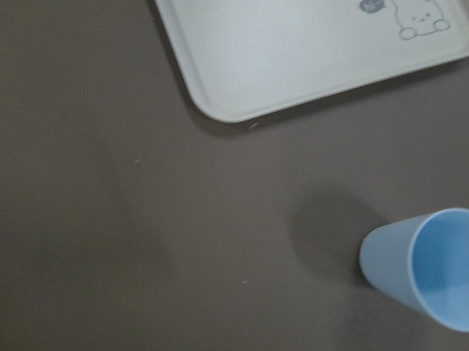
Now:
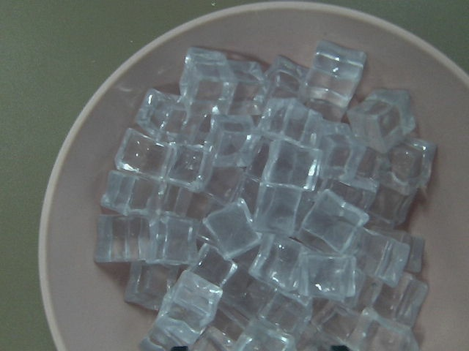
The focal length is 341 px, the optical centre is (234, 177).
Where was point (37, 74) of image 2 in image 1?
out of view
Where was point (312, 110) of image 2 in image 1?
out of view
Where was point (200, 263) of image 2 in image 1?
out of view
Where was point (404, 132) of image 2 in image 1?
out of view
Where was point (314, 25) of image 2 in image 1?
out of view
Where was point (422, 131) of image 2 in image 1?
out of view
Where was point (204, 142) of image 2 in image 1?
out of view
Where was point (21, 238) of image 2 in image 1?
out of view
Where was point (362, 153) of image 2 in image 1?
out of view
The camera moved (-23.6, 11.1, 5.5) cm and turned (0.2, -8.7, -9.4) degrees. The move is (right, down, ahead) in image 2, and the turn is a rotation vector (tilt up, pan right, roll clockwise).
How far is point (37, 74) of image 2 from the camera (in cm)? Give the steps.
In image 1: out of view, so can't triangulate
Depth by eye ≈ 25.8 cm
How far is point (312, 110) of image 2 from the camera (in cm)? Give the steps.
In image 1: out of view, so can't triangulate
Depth by eye ≈ 17.2 cm
